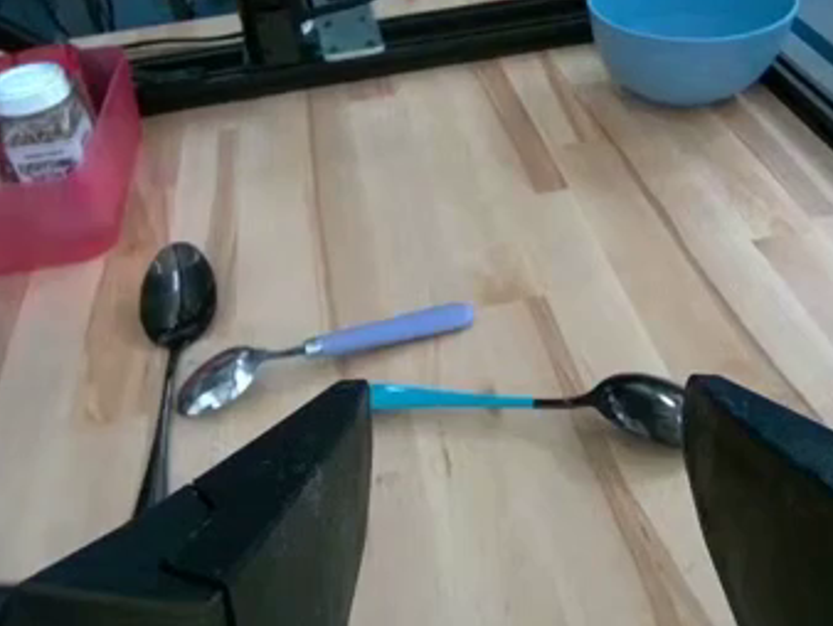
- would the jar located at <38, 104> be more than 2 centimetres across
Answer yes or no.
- yes
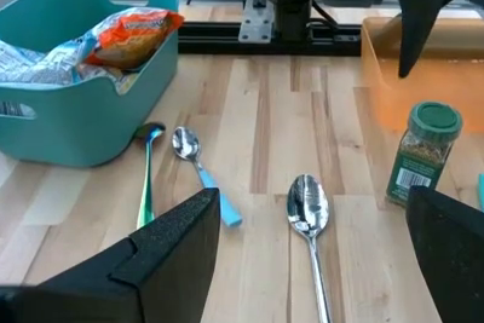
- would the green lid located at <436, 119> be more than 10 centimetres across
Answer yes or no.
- no
